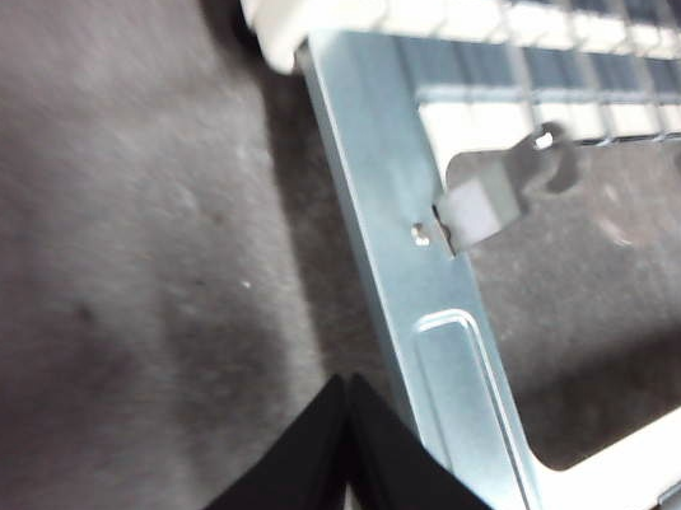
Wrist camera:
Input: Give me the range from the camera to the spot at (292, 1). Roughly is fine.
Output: 14 centimetres
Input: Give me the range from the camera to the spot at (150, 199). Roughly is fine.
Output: 16 centimetres
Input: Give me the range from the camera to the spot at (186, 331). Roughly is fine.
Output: 15 centimetres
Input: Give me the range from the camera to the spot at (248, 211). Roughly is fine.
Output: 17 centimetres
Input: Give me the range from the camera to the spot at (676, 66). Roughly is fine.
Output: 25 centimetres
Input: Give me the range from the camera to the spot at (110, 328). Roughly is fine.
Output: 14 centimetres
